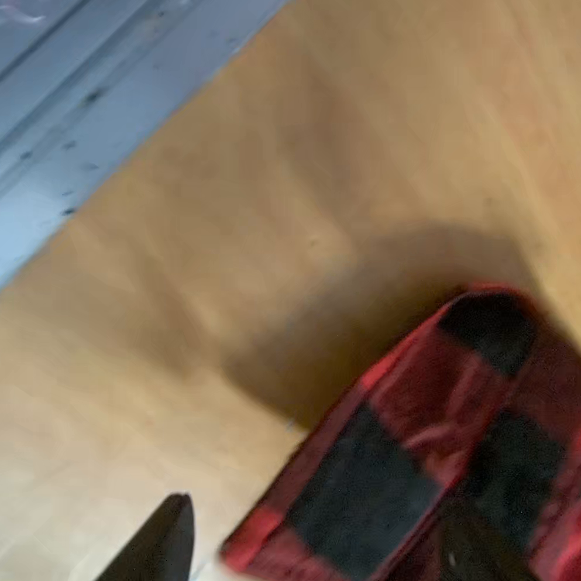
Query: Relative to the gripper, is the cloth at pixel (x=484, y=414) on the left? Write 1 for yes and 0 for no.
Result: 0
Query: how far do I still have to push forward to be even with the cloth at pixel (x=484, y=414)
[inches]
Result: 2.0 in more.
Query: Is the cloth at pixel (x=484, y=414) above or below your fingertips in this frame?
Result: In the frame, the cloth at pixel (x=484, y=414) is above the fingertips.
